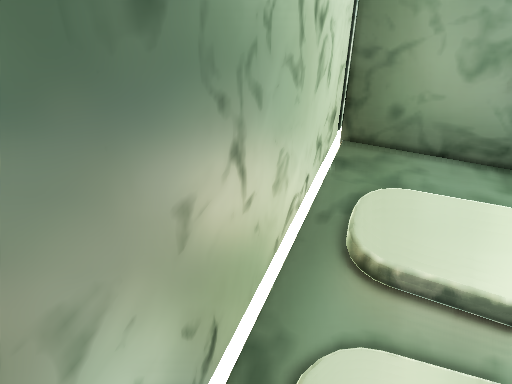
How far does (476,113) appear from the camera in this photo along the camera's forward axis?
0.29 m

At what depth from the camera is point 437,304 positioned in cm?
19.8

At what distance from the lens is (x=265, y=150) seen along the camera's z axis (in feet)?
0.54

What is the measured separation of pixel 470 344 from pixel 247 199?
119mm

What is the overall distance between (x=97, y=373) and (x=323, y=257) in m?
0.15

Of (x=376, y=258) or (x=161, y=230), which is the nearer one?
(x=161, y=230)

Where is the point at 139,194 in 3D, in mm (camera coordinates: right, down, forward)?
(-25, 1, 89)

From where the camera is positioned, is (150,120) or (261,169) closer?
(150,120)

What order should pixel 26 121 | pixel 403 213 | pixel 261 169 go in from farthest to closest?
pixel 403 213 > pixel 261 169 > pixel 26 121

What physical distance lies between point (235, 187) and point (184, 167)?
4.0cm

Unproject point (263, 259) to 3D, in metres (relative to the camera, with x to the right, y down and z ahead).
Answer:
(0.004, 0.033, 0.200)

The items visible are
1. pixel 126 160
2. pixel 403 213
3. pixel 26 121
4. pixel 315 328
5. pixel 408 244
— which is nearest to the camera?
pixel 26 121

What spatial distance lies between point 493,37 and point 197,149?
24.1 cm

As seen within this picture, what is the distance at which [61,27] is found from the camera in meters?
0.06

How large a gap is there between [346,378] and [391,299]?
0.06m

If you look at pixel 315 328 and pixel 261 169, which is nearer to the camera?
pixel 261 169

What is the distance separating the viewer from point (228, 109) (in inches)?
4.84

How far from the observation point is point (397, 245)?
0.21 m

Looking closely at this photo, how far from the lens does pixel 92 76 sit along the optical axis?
68 mm

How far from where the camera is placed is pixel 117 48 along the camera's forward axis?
0.238 ft

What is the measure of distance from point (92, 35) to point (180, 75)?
0.03 metres

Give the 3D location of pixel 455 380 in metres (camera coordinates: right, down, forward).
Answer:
(0.073, 0.069, 0.149)

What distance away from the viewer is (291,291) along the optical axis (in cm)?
20.4
